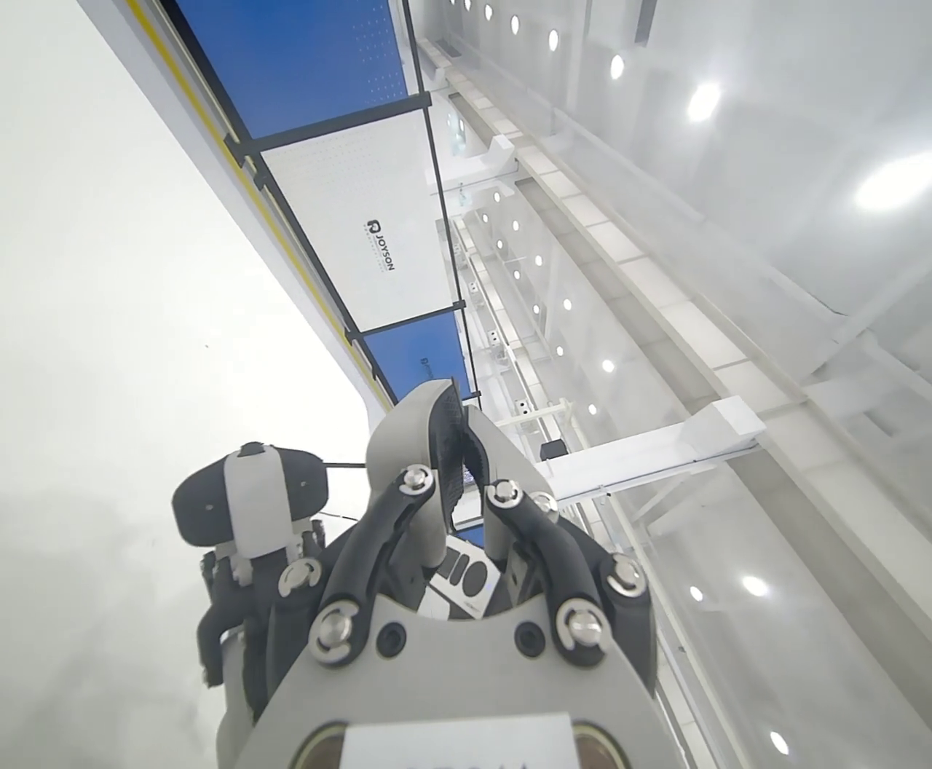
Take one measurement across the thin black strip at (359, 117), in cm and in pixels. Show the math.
True size ~ 97.6 cm
Opposite edges: (246, 149), (430, 98)
Apparent size = sqrt((430 - 246)**2 + (149 - 98)**2) = 191 px
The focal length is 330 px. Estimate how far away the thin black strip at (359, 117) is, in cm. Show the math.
Distance from the camera = focal length * true size / apparent size = 330 * 97.6 / 191 = 168.6 cm
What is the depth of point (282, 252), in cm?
199.8
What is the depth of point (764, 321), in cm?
341.0
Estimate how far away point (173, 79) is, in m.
1.302
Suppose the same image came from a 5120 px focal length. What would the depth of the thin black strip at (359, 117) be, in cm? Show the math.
Distance from the camera = focal length * true size / apparent size = 5120 * 97.6 / 191 = 2616.3 cm
